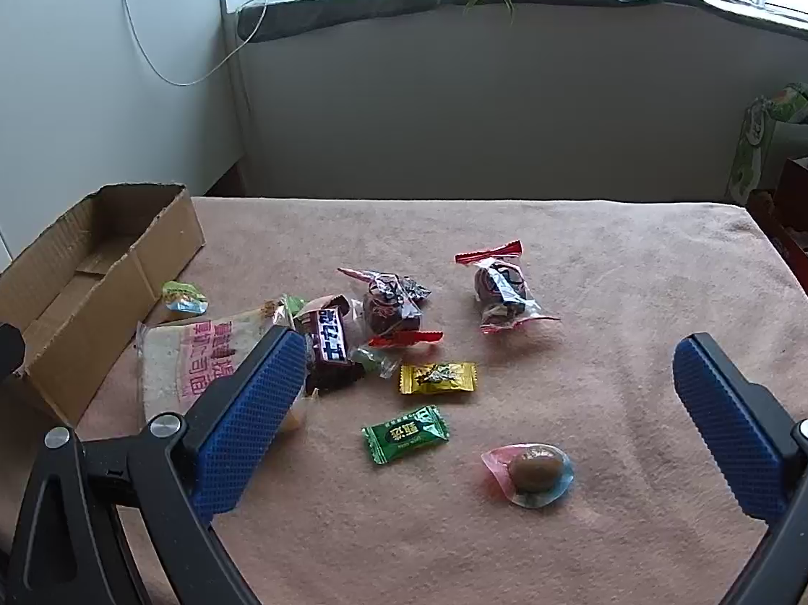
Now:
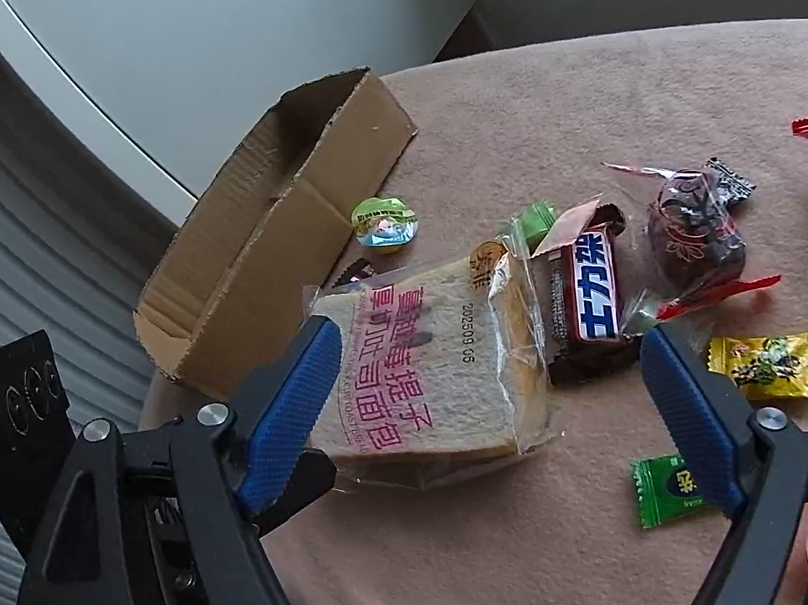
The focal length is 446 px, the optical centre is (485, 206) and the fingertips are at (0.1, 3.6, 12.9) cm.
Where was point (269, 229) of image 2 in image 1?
[110, 282]
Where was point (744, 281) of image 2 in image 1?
[418, 332]
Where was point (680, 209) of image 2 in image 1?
[381, 290]
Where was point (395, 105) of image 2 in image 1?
[195, 220]
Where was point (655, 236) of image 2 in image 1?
[367, 309]
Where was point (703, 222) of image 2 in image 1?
[393, 297]
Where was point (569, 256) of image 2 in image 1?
[315, 319]
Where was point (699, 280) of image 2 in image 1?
[390, 327]
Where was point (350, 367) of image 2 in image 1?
[181, 370]
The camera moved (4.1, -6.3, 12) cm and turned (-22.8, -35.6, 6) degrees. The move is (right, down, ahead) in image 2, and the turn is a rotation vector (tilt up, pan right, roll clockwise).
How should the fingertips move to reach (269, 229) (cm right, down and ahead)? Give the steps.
In image 1: (110, 282)
Lens distortion: too large to triangulate
Depth ≈ 23.8 cm
Right of the camera ≈ -12.6 cm
Down from the camera ≈ 1.3 cm
Offset = (right, down, depth) - fingertips = (-12.6, 1.3, 23.8) - (0.1, 3.6, 12.9) = (-12.7, -2.3, 10.9) cm
Would the fingertips close on that exact spot? no
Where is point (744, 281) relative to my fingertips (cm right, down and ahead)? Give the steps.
In image 1: (418, 332)
Lens distortion: large, but it mostly cancels out here
Corrected for the turn = (418, 332) rotated by (22.8, 35.6, -6) degrees = (719, 140)
Disparity in y = 140 - 281 = -141 px
Pixels from centre = 140 - 206 = -66 px
Depth = (focal length * move down - pixels from centre * move ahead) / disparity = (446 * (-6.3) - (-66) * 12) / (-141) = (-2809.8 - (-792)) / (-141) = -2017.8 / (-141) = 14.3 cm
Right of the camera ≈ 9.5 cm
Down from the camera ≈ 2.8 cm
Offset = (right, down, depth) - fingertips = (9.5, 2.8, 14.3) - (0.1, 3.6, 12.9) = (9.4, -0.8, 1.4) cm
Would the fingertips close on that exact spot? no
